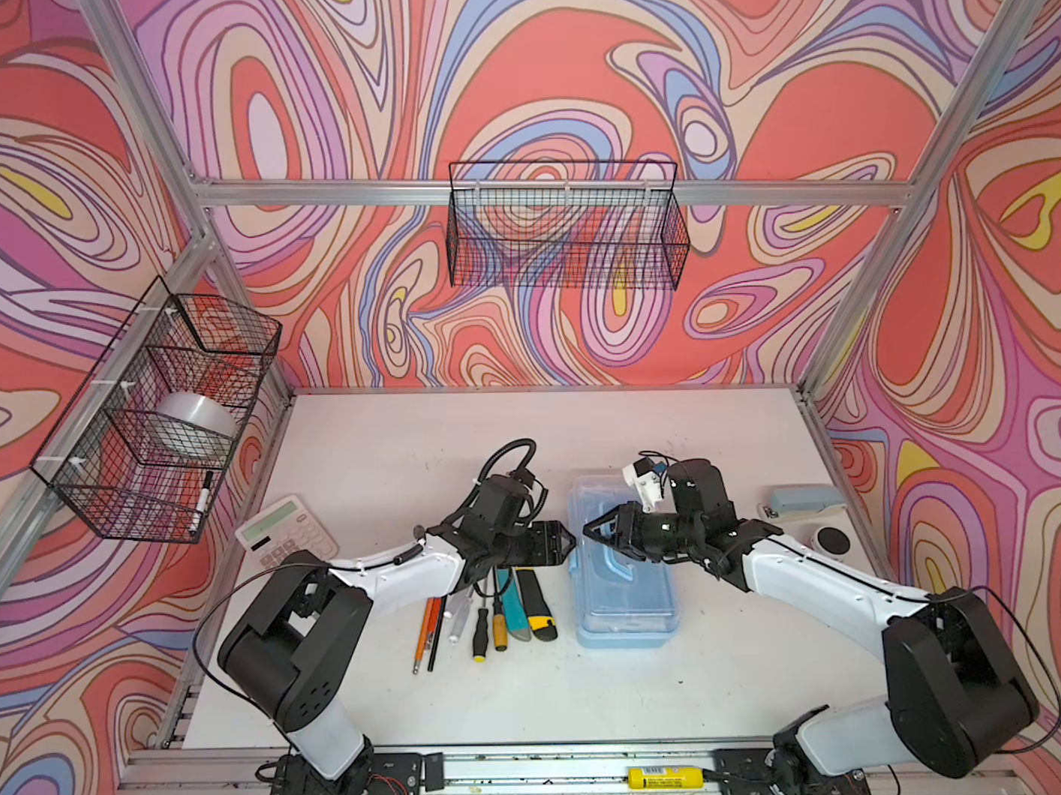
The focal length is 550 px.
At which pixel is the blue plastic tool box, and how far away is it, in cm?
(622, 600), 83.3 cm
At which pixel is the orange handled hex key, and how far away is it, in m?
(426, 622), 0.890 m
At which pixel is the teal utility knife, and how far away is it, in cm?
(517, 619), 89.8 cm
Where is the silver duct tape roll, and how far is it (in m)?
(202, 427), 0.715 m
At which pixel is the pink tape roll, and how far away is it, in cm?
(834, 543), 93.2 cm
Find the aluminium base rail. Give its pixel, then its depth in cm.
(954, 779), 44.1 cm
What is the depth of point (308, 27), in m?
0.769
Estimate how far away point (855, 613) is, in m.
0.504
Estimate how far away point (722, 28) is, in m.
0.781
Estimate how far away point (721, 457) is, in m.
1.127
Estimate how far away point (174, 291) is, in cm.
83.8
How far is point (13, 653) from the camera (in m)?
0.600
